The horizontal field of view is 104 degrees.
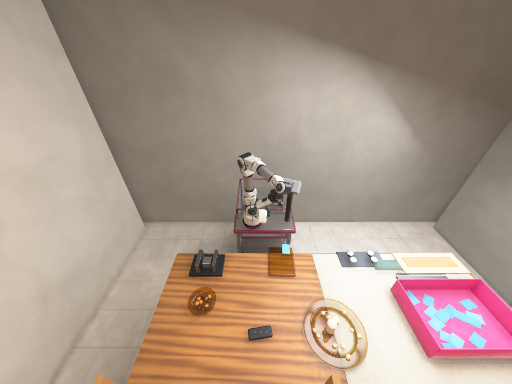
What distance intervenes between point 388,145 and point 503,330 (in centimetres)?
172.5

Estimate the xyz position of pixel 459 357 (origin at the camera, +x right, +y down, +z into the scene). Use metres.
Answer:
(1.079, 0.878, 1.056)

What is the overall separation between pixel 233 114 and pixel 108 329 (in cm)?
234.9

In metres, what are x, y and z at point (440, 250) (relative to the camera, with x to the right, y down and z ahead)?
(2.339, 0.742, 2.525)

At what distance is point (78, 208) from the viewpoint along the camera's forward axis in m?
1.77

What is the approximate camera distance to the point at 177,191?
2.62m

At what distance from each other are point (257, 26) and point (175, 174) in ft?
5.71

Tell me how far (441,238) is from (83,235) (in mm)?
4174

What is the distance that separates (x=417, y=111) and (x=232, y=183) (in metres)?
2.14

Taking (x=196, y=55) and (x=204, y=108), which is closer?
(x=196, y=55)

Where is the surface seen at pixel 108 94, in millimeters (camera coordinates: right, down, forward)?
(-1440, -952, 1944)

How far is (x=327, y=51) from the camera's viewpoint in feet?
5.73

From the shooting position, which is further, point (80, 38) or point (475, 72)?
point (475, 72)

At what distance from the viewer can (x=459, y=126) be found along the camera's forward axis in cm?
213.1

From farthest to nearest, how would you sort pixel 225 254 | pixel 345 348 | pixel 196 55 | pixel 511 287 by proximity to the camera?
1. pixel 511 287
2. pixel 196 55
3. pixel 225 254
4. pixel 345 348

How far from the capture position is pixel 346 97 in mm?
1963

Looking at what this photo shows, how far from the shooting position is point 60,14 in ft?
5.26

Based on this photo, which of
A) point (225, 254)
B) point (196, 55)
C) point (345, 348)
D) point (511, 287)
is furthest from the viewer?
point (511, 287)

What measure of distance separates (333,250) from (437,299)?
4.056 ft

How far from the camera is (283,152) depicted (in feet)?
7.55

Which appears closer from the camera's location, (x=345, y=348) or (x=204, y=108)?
(x=345, y=348)

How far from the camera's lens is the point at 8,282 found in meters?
1.27

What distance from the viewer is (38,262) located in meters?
1.44
